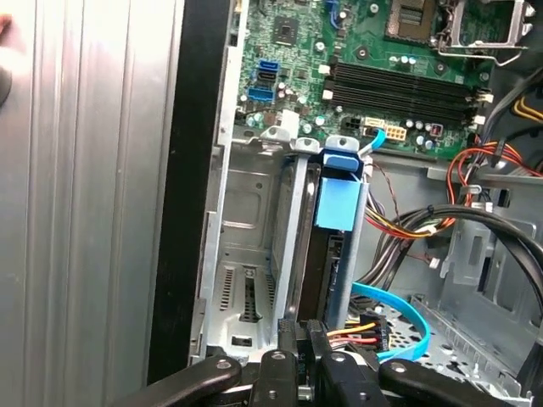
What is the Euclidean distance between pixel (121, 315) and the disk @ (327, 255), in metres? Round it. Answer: 0.26 metres
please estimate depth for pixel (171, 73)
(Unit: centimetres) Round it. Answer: 31 centimetres
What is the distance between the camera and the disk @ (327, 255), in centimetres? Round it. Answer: 18 centimetres
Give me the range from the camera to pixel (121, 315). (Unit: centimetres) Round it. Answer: 34 centimetres
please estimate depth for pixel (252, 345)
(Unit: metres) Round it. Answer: 0.19 metres
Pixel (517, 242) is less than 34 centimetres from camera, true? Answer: yes
